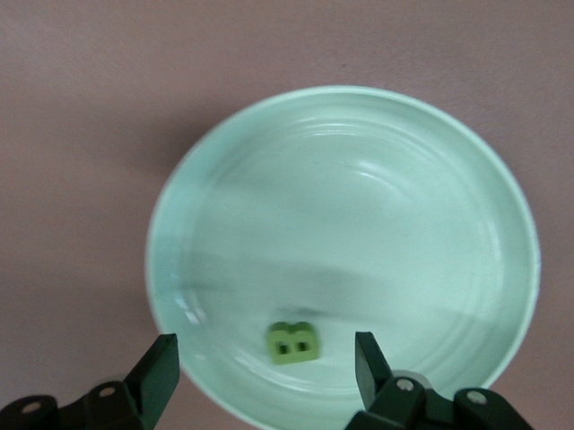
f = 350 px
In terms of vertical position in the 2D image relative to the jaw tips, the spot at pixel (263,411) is further down.
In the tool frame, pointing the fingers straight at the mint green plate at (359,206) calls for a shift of 49 millimeters to the right and 62 millimeters up.
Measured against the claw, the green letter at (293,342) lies right.
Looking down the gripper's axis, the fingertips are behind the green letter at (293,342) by 39 millimeters.
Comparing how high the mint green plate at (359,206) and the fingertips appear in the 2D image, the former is higher.
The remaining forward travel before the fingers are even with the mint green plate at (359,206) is 32 millimeters.
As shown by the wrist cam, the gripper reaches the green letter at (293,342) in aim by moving down.
